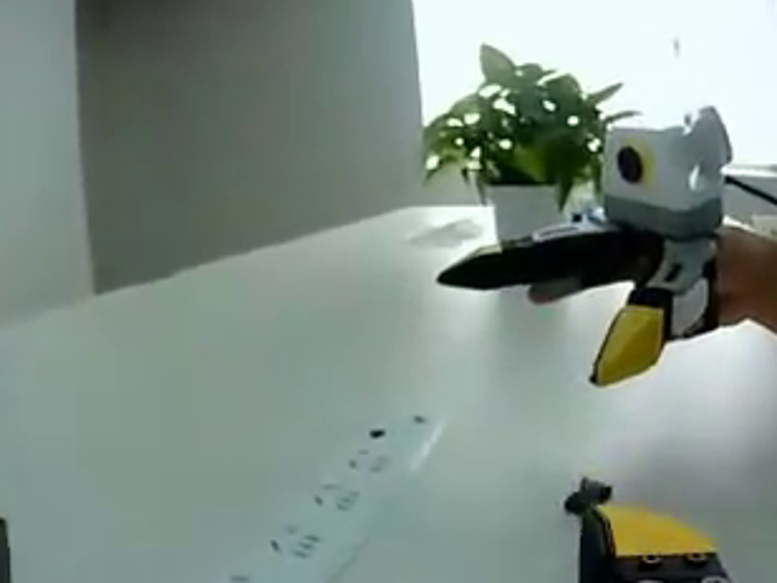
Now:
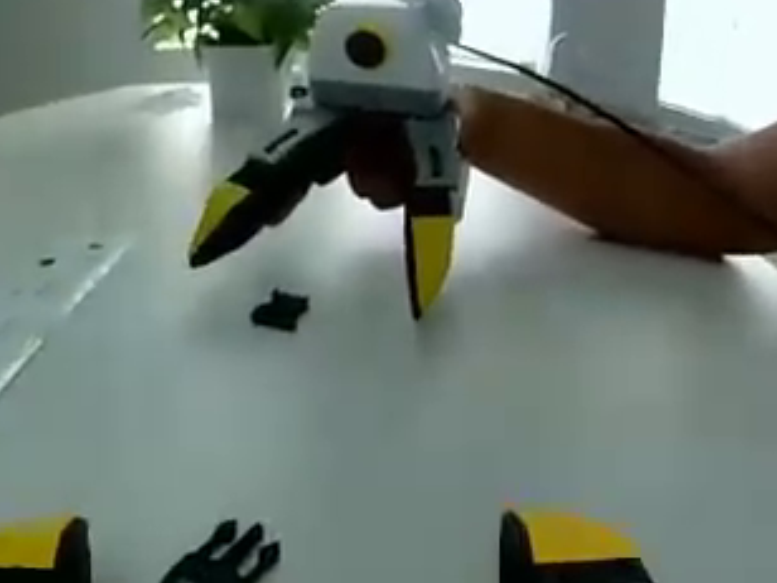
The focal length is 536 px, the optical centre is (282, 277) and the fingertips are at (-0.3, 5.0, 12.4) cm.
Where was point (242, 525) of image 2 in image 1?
out of view
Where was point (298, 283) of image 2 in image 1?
[601, 471]
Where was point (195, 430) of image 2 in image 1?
out of view
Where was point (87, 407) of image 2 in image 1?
out of view
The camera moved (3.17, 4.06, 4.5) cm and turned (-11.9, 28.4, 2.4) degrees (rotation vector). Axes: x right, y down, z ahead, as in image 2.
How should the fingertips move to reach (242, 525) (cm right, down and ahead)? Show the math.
In image 1: out of view, so can't triangulate
Estimated depth: about 14.4 cm
Right of the camera: about -1.2 cm
Down from the camera: about 7.2 cm
Offset = (right, down, depth) - fingertips = (-1.2, 7.2, 14.4) - (-0.3, 5.0, 12.4) = (-0.9, 2.2, 2.0) cm
Would closing now pinch that exact spot? no
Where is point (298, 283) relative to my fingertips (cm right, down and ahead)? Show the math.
In image 1: (601, 471)
Lens distortion: too large to triangulate
Estimated depth: about 29.5 cm
Right of the camera = (x - centre x) * depth / focal length = (298 - 282) * 29.5 / 536 = 0.9 cm
Down from the camera = (y - centre y) * depth / focal length = (283 - 277) * 29.5 / 536 = 0.3 cm
Offset = (right, down, depth) - fingertips = (0.9, 0.3, 29.5) - (-0.3, 5.0, 12.4) = (1.2, -4.7, 17.1) cm
Would closing now pinch that exact spot? no
